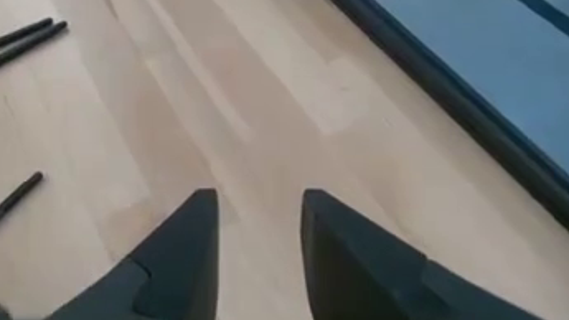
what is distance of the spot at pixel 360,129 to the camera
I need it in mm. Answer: 440 mm or so.
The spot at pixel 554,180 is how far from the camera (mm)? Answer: Somewhere near 408 mm.
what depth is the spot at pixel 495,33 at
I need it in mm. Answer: Depth: 1792 mm.
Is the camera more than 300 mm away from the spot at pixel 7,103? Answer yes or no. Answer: yes
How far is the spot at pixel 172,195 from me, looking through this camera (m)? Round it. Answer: Estimated at 0.39 m.
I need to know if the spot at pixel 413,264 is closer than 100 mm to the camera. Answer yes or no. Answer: yes
